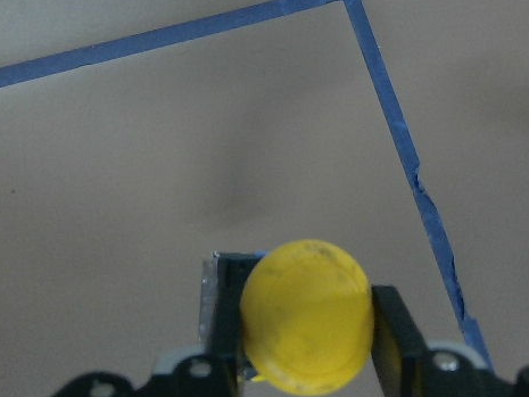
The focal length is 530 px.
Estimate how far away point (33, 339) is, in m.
0.248
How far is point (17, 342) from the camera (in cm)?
24.7
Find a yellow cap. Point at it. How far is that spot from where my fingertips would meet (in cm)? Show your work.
Where the fingertips would meet: pixel (307, 325), depth ≈ 16.0 cm
Yellow cap: pixel (306, 309), depth ≈ 13.9 cm
Ahead = object depth - fingertip depth = 13.9 - 16.0 = -2.1 cm
Right of the fingertips ≈ -0.2 cm
Down from the fingertips ≈ -1.2 cm
Total distance = sqrt(ahead^2 + right^2 + down^2) = sqrt((-2.1)^2 + (-0.2)^2 + (-1.2)^2) = 2.4 cm
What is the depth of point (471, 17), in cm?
30.5
